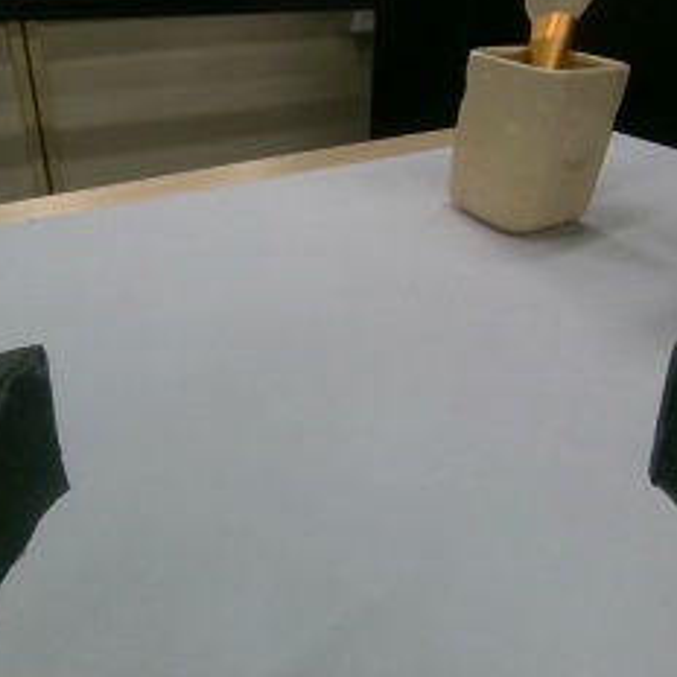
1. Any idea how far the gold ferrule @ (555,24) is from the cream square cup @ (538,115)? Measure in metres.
The distance is about 0.066 metres.
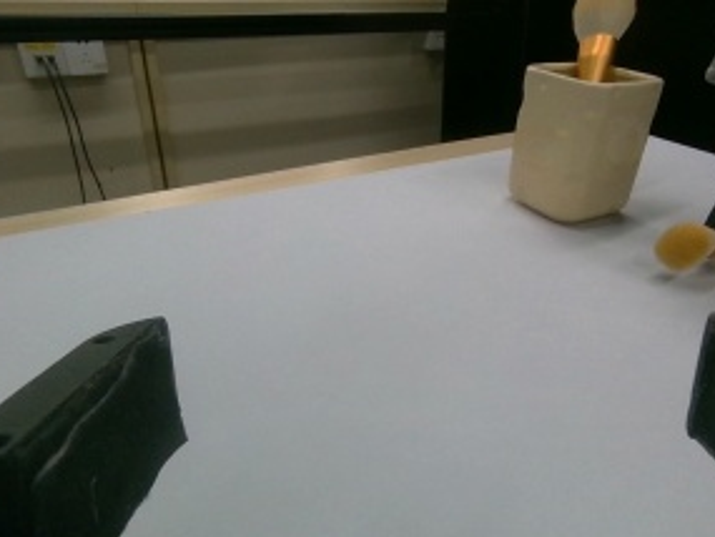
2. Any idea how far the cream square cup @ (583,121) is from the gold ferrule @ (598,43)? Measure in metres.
The distance is about 0.065 metres.
